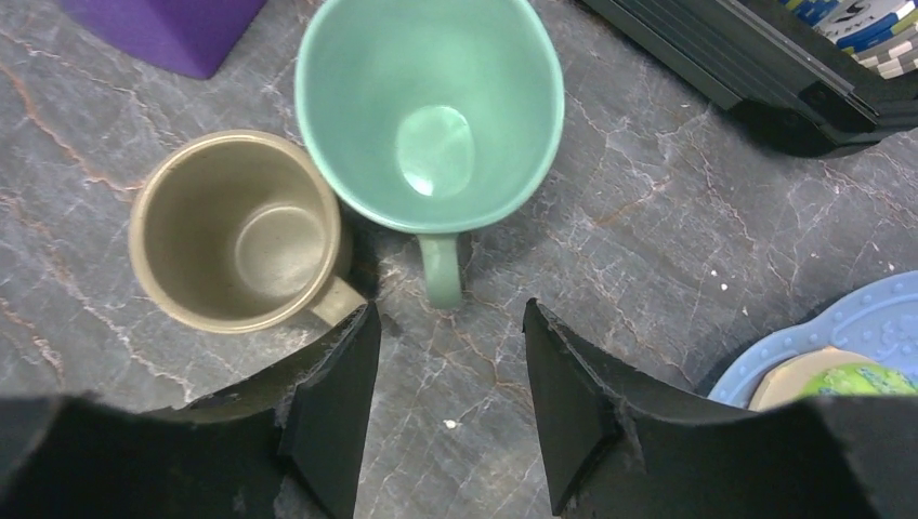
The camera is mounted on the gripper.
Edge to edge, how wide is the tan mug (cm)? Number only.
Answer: 6.6
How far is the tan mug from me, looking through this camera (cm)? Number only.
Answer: 19.3
